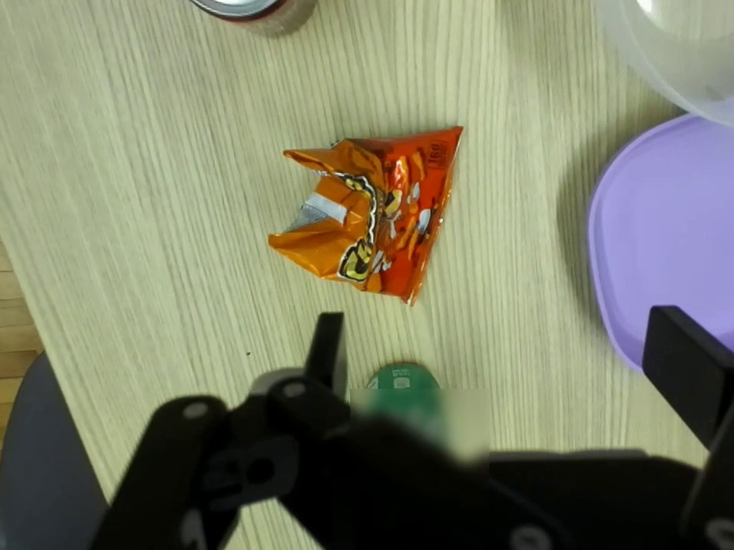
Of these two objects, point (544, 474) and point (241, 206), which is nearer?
point (544, 474)

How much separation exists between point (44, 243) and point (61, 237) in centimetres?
1.2

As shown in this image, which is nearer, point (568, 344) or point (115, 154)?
point (115, 154)

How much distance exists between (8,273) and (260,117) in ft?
3.339

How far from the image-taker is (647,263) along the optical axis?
1.239ft

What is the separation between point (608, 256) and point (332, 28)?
233 millimetres

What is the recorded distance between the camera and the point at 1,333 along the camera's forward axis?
117.5cm

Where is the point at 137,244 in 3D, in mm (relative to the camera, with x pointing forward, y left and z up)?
(373, 150, 20)

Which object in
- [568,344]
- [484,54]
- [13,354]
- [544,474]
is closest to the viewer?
[544,474]

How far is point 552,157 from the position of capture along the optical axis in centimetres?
35.7

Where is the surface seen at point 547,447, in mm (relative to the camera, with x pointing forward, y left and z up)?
(431, -141, -134)

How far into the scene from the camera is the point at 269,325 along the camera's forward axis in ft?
1.290

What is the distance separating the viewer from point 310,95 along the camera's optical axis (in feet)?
1.126

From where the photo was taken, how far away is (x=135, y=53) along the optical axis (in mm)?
335

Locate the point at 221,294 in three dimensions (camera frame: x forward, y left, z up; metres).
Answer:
(0.385, 0.099, -0.013)

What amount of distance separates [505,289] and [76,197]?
0.943ft

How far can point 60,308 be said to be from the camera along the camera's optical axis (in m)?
0.387

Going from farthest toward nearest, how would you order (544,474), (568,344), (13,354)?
1. (13,354)
2. (568,344)
3. (544,474)

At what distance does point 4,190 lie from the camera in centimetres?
36.0

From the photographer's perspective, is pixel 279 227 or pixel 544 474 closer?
pixel 544 474

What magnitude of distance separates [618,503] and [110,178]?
1.160 ft

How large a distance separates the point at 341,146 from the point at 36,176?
0.197 meters

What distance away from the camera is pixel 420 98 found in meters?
0.344
